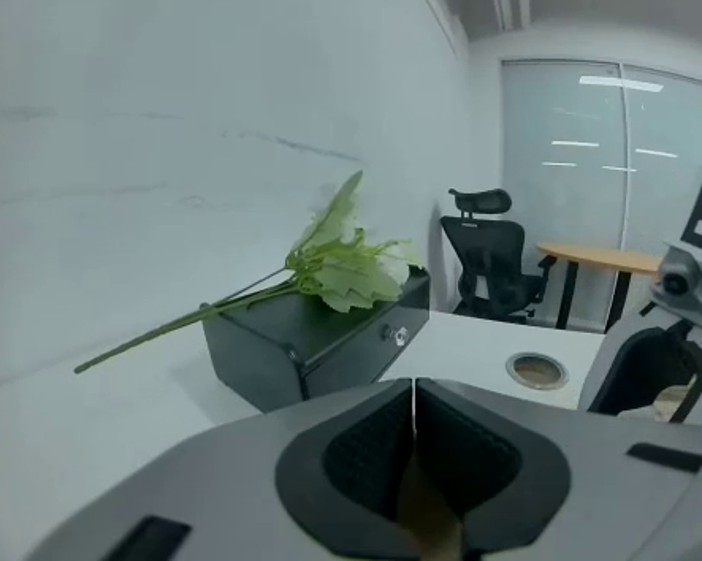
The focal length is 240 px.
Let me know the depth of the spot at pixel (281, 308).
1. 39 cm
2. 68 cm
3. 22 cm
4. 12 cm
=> 3.
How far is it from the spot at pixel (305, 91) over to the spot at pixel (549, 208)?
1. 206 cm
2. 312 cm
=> 1.
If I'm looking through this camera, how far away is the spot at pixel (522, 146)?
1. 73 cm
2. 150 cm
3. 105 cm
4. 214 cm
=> 2.
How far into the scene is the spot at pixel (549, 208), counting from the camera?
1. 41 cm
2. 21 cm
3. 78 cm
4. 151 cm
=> 4.
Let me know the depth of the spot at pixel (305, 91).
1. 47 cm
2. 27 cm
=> 1.
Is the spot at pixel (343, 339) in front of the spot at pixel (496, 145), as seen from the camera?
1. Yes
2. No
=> 1.
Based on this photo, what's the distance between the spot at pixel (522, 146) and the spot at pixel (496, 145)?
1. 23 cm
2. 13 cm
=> 1.
